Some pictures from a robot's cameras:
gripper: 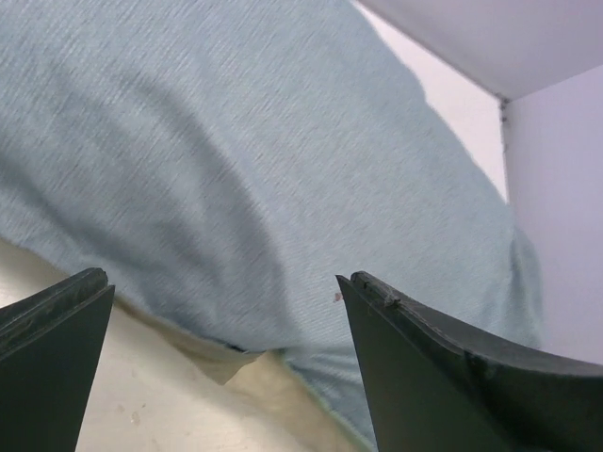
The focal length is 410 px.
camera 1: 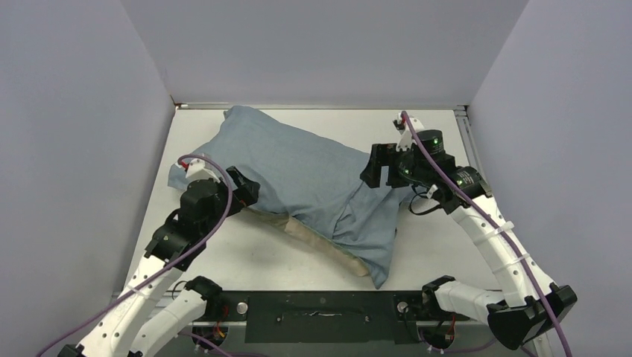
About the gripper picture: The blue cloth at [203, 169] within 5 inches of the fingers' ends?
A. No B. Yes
B
